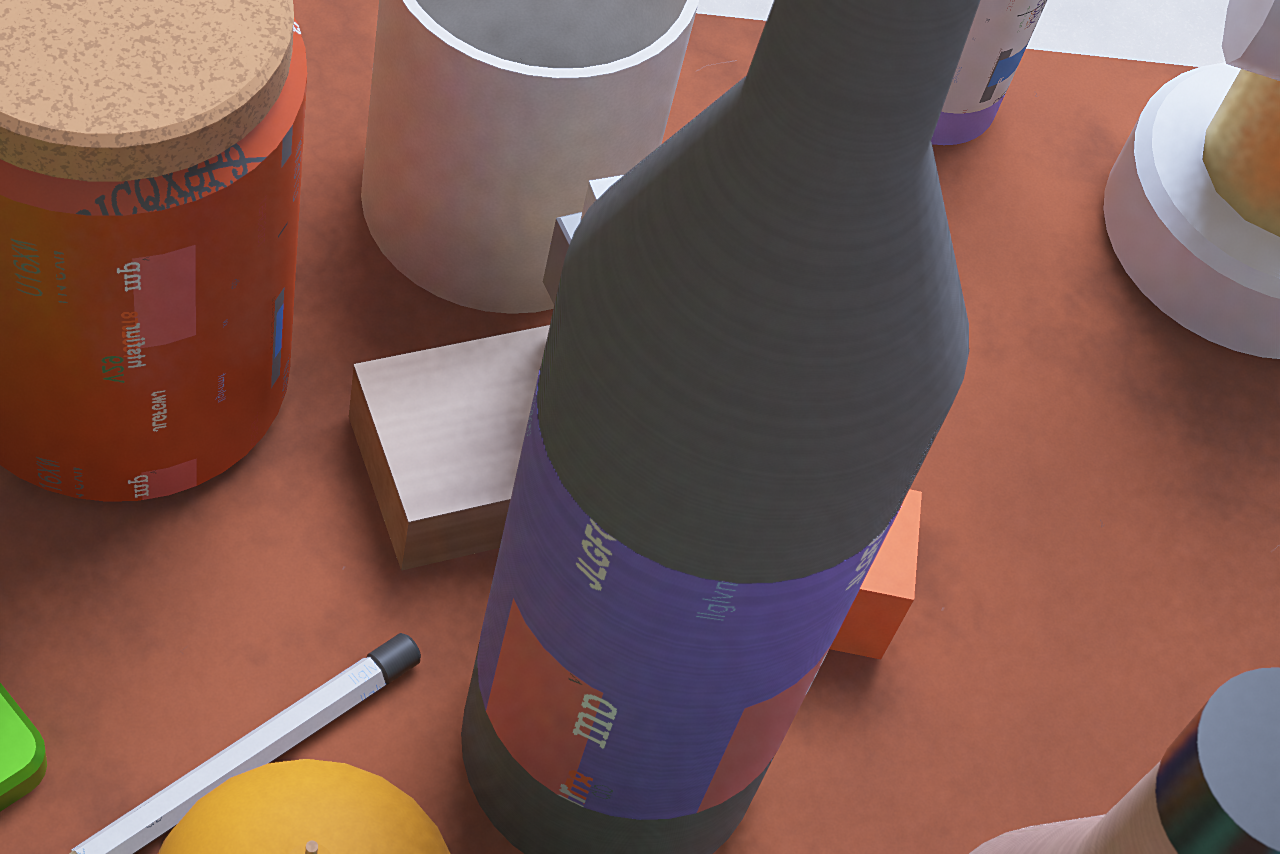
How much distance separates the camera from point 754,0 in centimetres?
162.6

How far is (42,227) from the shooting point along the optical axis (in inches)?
18.47

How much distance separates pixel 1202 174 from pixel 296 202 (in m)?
0.279

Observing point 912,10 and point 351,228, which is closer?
point 912,10

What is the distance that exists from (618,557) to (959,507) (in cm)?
21.8

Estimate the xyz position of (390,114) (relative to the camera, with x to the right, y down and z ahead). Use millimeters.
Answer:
(-66, -83, 582)

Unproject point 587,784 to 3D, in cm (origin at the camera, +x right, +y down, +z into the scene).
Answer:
(-1.2, 8.0, 48.9)

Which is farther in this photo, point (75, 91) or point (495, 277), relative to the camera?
point (495, 277)

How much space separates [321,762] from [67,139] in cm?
14.5

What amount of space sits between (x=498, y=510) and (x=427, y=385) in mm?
39

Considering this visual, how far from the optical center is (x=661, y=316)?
372 millimetres

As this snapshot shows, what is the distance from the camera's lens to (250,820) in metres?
0.461

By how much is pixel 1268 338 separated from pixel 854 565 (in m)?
0.271

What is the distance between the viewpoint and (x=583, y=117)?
0.556 m

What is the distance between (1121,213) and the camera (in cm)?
66.1

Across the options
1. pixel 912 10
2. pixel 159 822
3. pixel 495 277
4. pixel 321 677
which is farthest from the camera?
pixel 495 277

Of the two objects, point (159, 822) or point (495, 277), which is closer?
point (159, 822)

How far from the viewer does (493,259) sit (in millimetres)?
601

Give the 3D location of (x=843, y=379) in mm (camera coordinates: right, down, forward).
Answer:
(34, -8, 370)

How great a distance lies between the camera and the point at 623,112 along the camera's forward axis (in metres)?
0.562

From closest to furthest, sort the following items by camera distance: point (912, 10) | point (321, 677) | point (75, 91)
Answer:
point (912, 10) < point (75, 91) < point (321, 677)

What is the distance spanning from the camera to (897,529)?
0.563 m

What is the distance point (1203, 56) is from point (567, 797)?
1309mm
